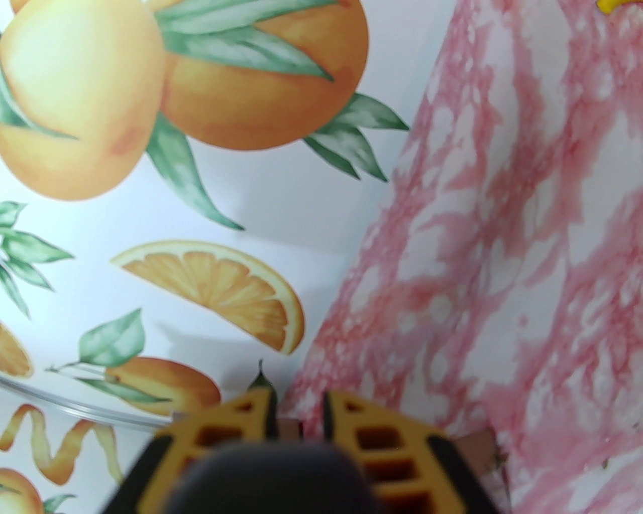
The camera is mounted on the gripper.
Which is the more distant of the spot at [252, 429] and the spot at [407, 331]? Format: JSON
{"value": "spot at [407, 331]"}

How far does the camera sit from the spot at [334, 199]? (Unit: centimeters) Format: JSON
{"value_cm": 45.2}

If you measured from the camera, would the spot at [159, 109] or the spot at [94, 232] be closer? Format: JSON
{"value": "spot at [159, 109]"}

Compute the depth of the spot at [515, 403] in camera coordinates. (Unit: centimeters) Format: JSON
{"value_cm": 18.4}

